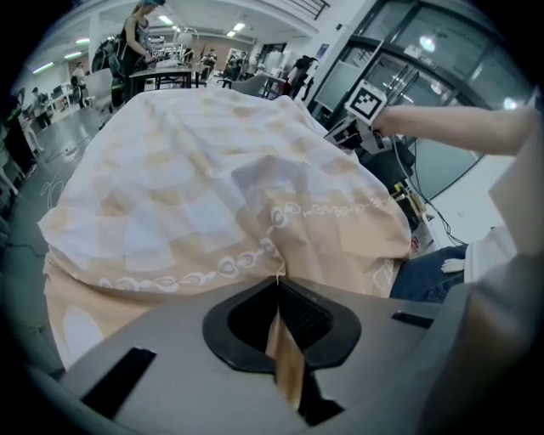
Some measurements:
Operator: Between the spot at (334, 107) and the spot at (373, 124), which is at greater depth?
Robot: the spot at (334, 107)
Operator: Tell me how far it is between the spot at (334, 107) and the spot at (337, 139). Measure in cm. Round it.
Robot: 329 cm
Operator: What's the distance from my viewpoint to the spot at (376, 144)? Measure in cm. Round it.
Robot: 24 cm
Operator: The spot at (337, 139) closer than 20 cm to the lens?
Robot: no
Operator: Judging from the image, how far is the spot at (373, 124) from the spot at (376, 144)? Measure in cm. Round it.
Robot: 6 cm
